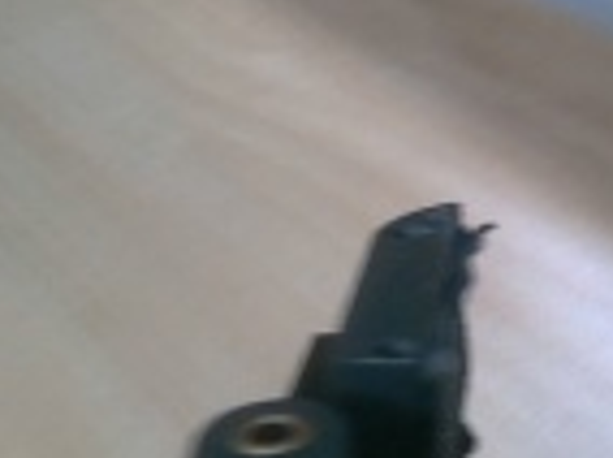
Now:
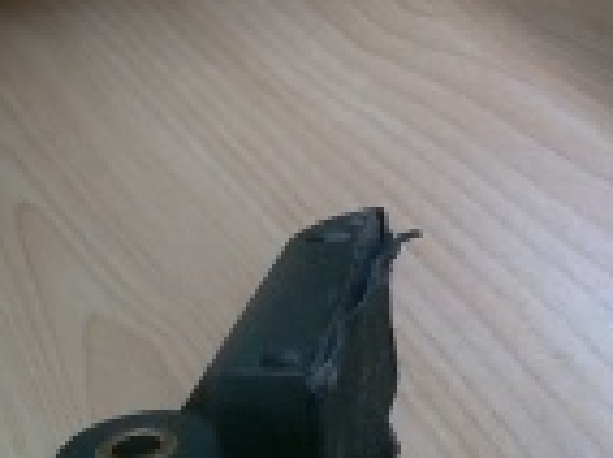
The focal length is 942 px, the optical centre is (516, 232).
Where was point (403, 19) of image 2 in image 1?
[231, 55]
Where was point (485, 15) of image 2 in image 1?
[330, 45]
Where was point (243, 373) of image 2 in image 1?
on the gripper
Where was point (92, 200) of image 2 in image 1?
out of view
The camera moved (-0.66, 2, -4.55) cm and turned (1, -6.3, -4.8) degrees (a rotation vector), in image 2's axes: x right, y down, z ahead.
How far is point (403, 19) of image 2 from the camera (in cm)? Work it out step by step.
Match in image 1: (231, 55)
Lens distortion: small
Without the rotation = (231, 55) rotated by (-1, 6.3, 4.8) degrees = (356, 58)
Disparity in x = 356 - 403 = -47 px
Pixels from centre = 356 - 516 = -160 px
Depth = (focal length · move right - pixels from centre · move ahead) / disparity = (942 · (-0.66) - (-160) · (-4.55)) / (-47) = (-621.72 - 728) / (-47) = -1349.72 / (-47) = 28.7 cm
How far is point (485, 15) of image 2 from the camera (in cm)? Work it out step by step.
Match in image 1: (330, 45)
Lens distortion: small
Without the rotation = (330, 45) rotated by (-1, 6.3, 4.8) degrees = (451, 54)
Disparity in y = 54 - 15 = 39 px
Pixels from centre = 54 - 232 = -178 px
Depth = (focal length · move down - pixels from centre · move ahead) / disparity = (942 · 2 - (-178) · (-4.55)) / 39 = (1884 - 809.9) / 39 = 1074.1 / 39 = 27.5 cm
